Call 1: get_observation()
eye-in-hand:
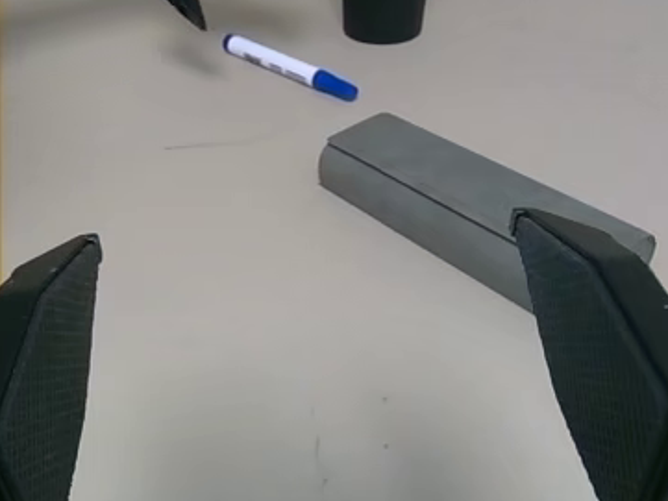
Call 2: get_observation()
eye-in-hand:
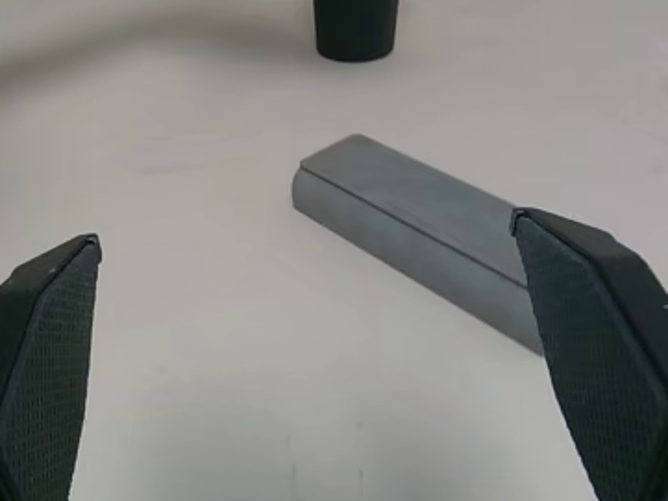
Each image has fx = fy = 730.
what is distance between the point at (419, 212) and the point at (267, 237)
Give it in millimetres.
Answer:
It comes to 81 mm.
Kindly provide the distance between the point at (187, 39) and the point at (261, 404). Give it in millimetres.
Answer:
About 403 mm, straight-line.
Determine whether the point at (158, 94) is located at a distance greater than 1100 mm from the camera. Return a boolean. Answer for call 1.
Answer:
false
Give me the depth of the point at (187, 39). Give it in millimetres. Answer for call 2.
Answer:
Maybe 603 mm.
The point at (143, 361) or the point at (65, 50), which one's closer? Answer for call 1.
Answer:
the point at (143, 361)
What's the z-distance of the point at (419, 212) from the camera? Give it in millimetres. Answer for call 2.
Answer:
I'd estimate 356 mm.
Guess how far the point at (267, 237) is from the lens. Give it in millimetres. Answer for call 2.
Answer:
383 mm from the camera.
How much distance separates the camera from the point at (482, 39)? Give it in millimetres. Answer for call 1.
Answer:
That's 565 mm.
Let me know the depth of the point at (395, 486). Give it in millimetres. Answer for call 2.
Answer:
267 mm from the camera.
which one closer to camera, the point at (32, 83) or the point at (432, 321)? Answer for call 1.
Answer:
the point at (432, 321)
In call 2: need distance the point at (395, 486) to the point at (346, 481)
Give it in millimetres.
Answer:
approx 17 mm
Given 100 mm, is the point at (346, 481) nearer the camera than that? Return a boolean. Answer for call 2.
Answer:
false
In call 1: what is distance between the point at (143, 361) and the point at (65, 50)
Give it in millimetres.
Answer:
That's roughly 352 mm.
